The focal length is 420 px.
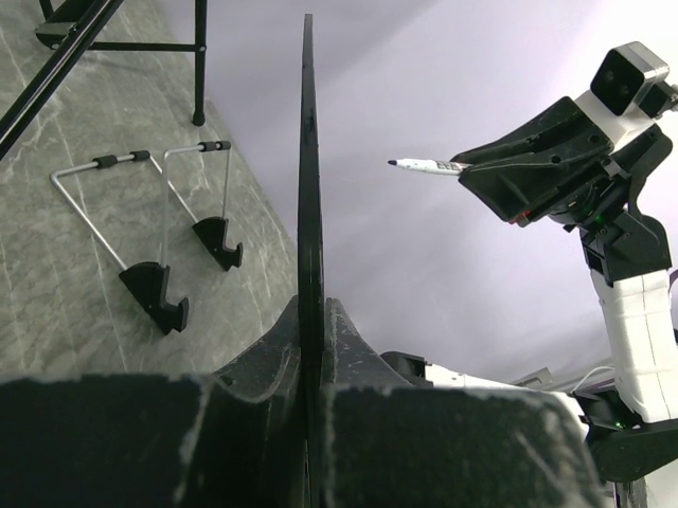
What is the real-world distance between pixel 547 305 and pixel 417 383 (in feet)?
1.32

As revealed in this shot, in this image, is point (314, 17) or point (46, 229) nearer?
point (46, 229)

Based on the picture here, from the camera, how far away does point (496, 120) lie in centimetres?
71.1

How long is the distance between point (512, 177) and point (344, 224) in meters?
0.48

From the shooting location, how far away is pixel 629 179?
39.9cm

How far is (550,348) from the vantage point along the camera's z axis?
0.79 meters

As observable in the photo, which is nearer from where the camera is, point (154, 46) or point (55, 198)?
point (55, 198)

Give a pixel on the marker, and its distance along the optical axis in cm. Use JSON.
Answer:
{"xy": [424, 165], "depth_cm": 30.2}

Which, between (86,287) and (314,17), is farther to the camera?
(314,17)

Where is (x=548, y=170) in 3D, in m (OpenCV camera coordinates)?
(0.174, -0.071, 0.339)

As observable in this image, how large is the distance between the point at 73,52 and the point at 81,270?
165mm

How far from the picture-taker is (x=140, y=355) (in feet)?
1.16

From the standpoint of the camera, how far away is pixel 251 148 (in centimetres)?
78.6

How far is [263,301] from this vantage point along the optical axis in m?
0.58

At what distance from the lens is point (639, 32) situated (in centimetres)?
65.0

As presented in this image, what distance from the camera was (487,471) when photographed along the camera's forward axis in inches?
1.21

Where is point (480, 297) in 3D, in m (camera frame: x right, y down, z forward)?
(0.273, 0.079, 0.791)

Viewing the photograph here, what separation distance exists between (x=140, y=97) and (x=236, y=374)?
56.9 centimetres
